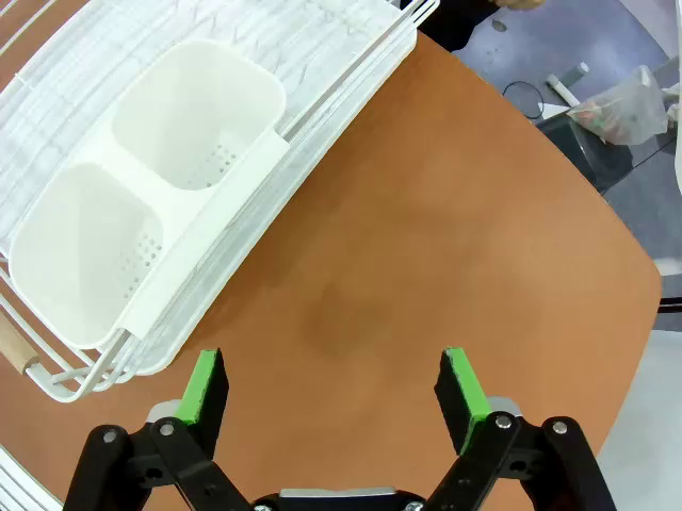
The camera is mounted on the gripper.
am i right that the spot at pixel (380, 89) is further from camera than the spot at pixel (147, 466)
Answer:
Yes.
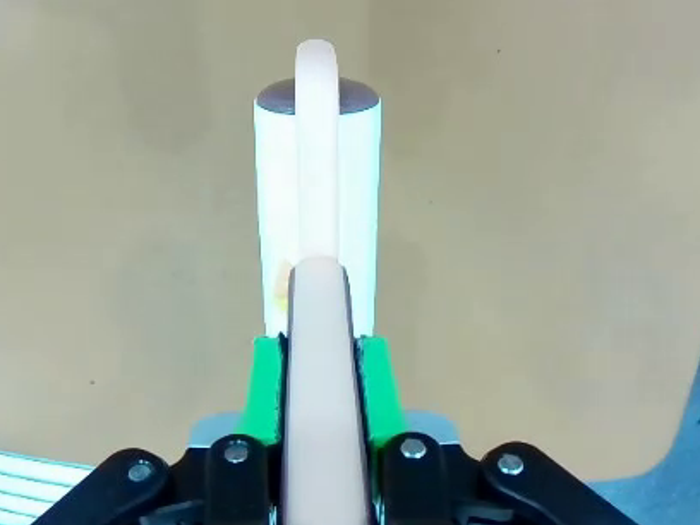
am i right that the spot at pixel (615, 112) is further from camera than the spot at pixel (668, 410)
Answer:
No.
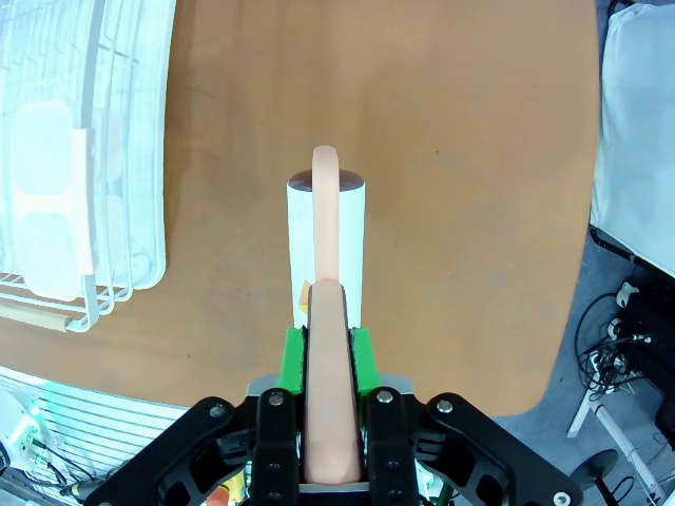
am i right that the spot at pixel (266, 212) is further from camera than the spot at pixel (614, 167)
Answer:
No.
